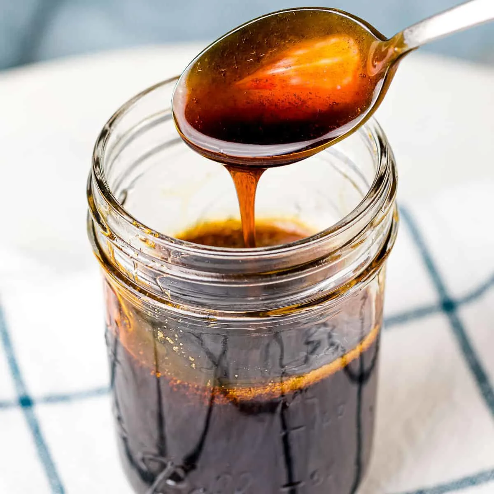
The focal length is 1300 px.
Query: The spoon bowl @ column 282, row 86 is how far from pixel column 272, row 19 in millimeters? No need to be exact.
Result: 21 millimetres
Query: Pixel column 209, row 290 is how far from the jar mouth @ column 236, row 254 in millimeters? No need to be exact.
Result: 14 millimetres
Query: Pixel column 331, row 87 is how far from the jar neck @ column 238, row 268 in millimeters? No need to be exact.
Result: 52 millimetres
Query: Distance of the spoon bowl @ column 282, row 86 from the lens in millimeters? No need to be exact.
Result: 310 millimetres
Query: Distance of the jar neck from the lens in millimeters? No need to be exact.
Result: 289 millimetres
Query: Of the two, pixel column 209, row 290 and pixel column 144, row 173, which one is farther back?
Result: pixel column 144, row 173
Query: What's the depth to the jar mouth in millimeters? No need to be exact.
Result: 286 millimetres
